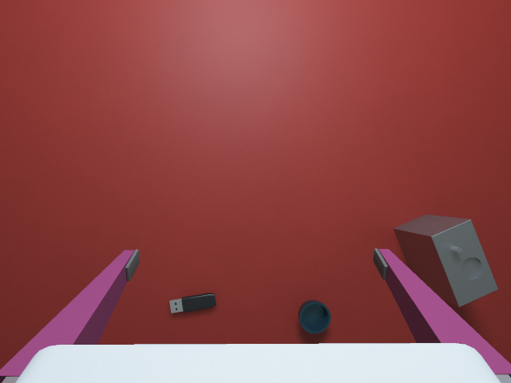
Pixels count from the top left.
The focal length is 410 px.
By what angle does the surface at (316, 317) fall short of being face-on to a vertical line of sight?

1 degree

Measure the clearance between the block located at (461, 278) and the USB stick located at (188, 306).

19 centimeters

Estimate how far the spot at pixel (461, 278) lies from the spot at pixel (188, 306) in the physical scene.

25 centimeters

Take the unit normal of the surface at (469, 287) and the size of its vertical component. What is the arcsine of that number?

90 degrees

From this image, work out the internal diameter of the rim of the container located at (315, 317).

3 centimeters

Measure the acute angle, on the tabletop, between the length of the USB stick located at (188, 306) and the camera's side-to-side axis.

8 degrees

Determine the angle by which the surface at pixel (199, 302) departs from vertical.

90 degrees

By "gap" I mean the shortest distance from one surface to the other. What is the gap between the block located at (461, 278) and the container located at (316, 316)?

10 centimeters

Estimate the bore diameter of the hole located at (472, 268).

2 centimeters

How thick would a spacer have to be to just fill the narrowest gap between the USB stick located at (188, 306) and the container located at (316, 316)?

8 centimeters

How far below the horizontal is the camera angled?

85 degrees

